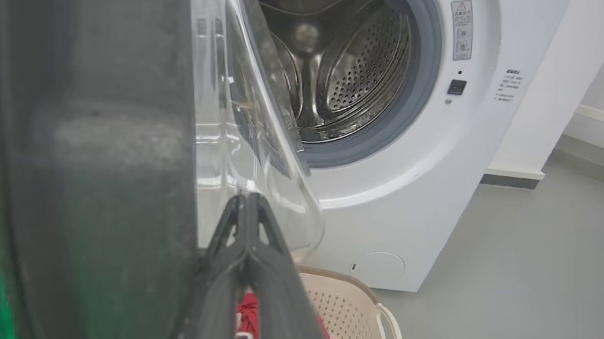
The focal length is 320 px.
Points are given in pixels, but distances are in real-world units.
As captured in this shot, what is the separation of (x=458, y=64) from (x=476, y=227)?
29.02 inches

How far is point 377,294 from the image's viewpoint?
782mm

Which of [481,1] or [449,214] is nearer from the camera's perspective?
[481,1]

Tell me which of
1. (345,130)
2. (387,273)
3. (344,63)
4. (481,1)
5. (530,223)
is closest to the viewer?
(481,1)

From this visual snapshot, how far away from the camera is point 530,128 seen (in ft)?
4.066

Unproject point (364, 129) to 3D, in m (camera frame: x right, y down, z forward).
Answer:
(0.107, -0.070, 0.593)

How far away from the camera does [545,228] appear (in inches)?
45.02

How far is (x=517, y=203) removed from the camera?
1.257 m

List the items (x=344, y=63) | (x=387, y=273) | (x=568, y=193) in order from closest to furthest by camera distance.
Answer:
(x=387, y=273) → (x=344, y=63) → (x=568, y=193)

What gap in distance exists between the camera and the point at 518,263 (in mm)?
969

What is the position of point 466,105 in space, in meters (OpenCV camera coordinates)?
(0.258, -0.101, 0.551)

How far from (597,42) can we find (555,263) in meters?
0.708

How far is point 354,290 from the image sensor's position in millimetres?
598

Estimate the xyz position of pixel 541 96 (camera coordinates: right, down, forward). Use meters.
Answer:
(0.797, -0.243, 1.181)

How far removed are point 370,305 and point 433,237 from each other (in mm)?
203

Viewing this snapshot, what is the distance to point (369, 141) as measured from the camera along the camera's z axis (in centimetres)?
58.4

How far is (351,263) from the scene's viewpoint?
707mm

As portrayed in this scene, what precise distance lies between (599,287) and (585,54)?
716 mm

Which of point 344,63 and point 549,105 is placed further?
point 549,105

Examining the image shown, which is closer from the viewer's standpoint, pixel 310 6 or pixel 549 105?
pixel 310 6

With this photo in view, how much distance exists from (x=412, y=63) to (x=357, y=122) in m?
0.127

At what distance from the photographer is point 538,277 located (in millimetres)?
931

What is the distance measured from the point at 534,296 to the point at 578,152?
1096mm
